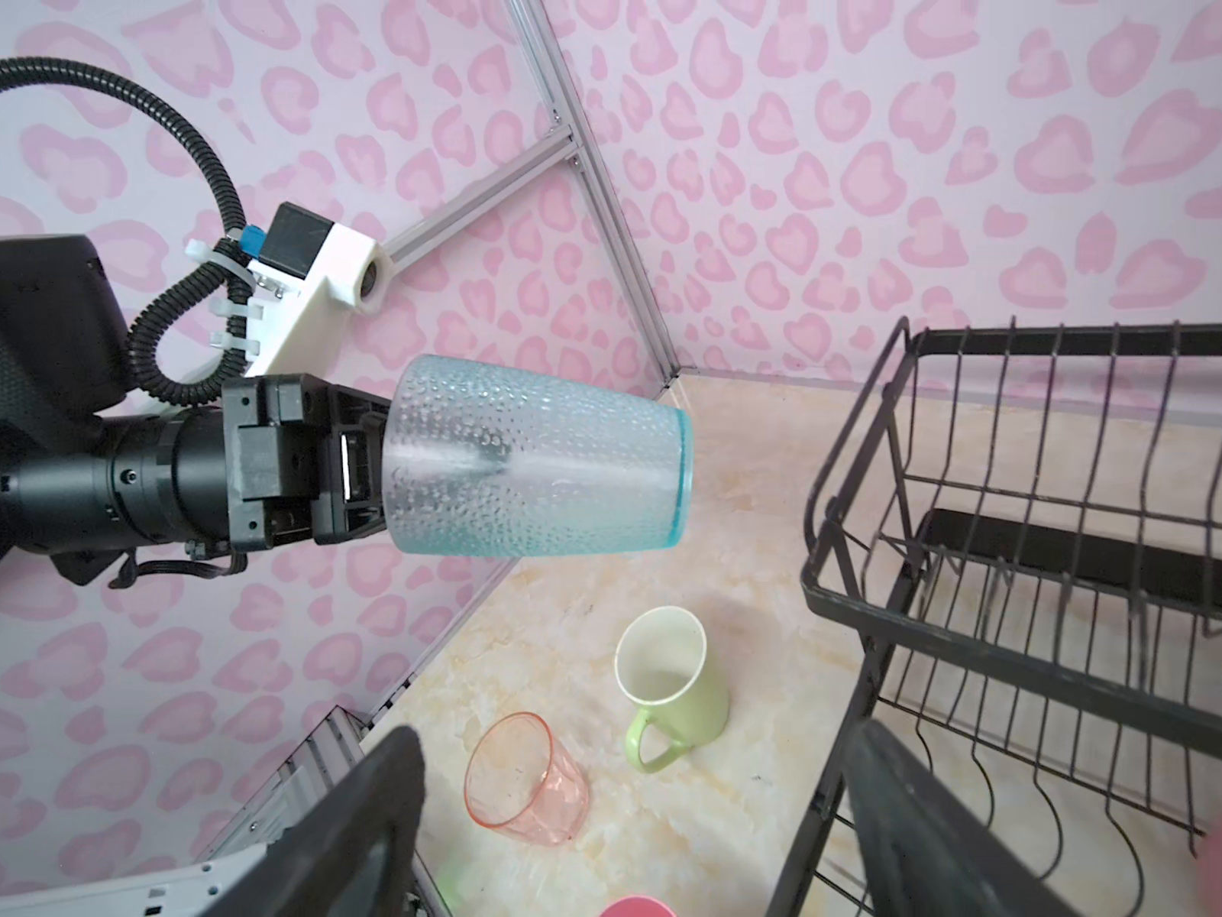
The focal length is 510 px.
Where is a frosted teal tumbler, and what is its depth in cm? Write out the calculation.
Position in the image: (529, 466)
Opposite edges: (383, 452), (692, 469)
Size in pixels = sqrt((692 - 383)^2 + (469 - 452)^2) = 309 px
Actual size ≈ 11.4 cm
Depth = focal length * actual size / size in pixels = 510 * 11.4 / 309 = 18.8 cm
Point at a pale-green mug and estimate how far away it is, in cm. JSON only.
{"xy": [667, 670], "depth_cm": 48.6}
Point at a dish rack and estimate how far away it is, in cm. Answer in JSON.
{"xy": [1104, 632], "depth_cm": 39.8}
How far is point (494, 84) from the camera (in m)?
0.680
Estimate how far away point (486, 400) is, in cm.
19.2
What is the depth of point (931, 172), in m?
0.525
